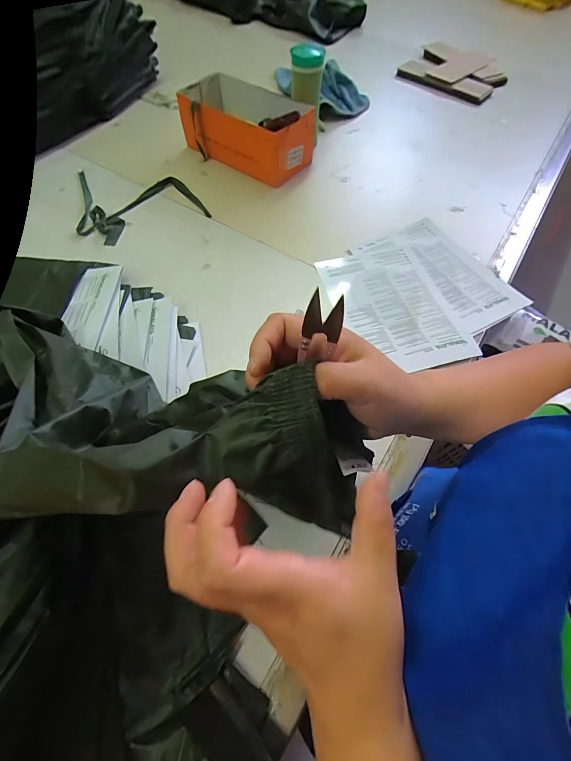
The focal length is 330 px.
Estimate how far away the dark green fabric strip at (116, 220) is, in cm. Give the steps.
Endpoints: (84, 207), (211, 216)
Physical span ≈ 28.2 cm
Span in pixels = √((211 - 84)² + (216 - 207)²) = 127 px
Depth = focal length · physical span / span in pixels = 330 · 28.2 / 127 = 73.3 cm
